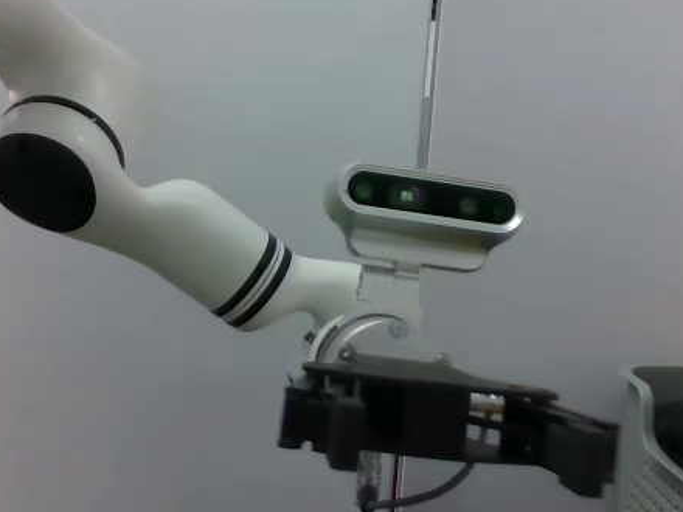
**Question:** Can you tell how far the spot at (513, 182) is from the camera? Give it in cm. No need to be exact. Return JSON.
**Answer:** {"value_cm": 75}

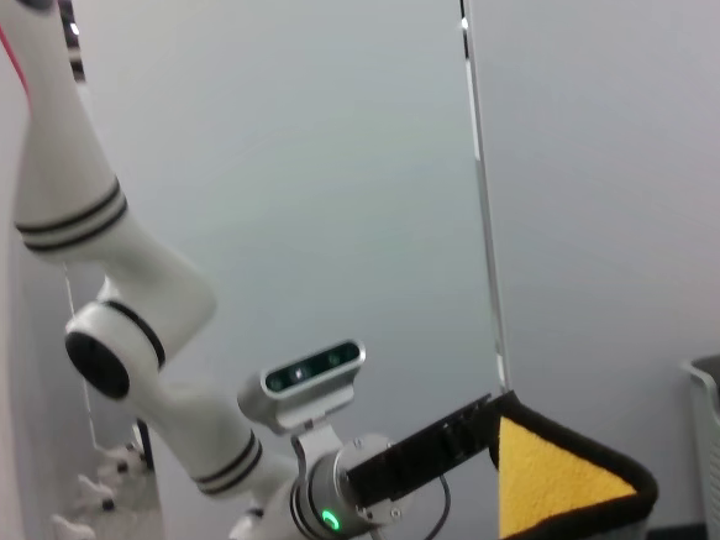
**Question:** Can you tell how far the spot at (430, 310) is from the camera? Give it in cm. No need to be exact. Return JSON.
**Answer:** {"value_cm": 79}

